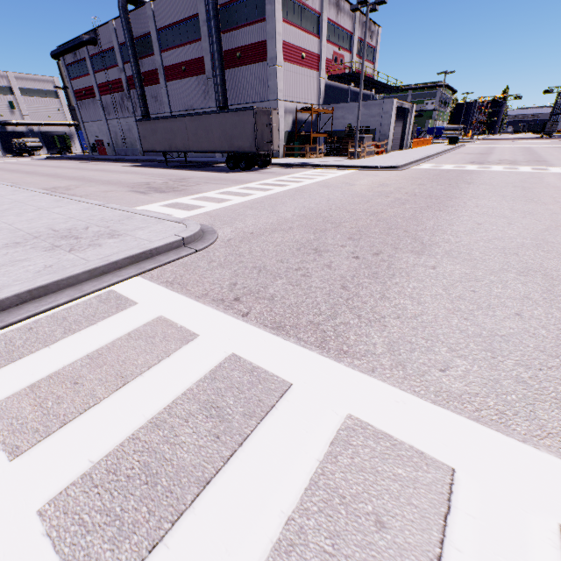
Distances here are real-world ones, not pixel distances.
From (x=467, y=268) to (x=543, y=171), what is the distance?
17.1 m

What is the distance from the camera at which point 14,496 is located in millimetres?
1971

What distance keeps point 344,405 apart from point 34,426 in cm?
274

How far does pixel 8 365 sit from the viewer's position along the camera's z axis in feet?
10.3

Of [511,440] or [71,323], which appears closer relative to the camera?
[511,440]

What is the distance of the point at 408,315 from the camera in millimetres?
3793

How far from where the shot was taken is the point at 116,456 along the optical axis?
7.23 feet

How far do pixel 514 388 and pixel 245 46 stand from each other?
3231 centimetres

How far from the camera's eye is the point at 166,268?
5.39 m

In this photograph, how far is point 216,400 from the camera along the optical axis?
2648mm

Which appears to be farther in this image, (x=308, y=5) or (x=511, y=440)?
(x=308, y=5)

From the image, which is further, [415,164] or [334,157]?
[334,157]

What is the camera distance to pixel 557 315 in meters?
3.70

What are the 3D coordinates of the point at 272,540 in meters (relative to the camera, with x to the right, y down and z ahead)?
(-0.05, 1.59, 1.72)

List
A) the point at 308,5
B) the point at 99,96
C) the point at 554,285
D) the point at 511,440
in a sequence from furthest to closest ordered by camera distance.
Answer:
the point at 99,96 → the point at 308,5 → the point at 554,285 → the point at 511,440

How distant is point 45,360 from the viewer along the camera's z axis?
126 inches

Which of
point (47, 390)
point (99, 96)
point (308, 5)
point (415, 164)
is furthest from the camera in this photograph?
point (99, 96)

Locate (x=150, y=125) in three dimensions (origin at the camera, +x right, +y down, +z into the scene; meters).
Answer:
(-12.00, -14.26, 25.86)

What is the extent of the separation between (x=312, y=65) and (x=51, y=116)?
6598 centimetres

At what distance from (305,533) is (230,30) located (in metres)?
34.6

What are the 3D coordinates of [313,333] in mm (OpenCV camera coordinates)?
(410, 661, 3498)

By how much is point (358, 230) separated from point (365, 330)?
13.9 feet

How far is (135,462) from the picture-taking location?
2156mm
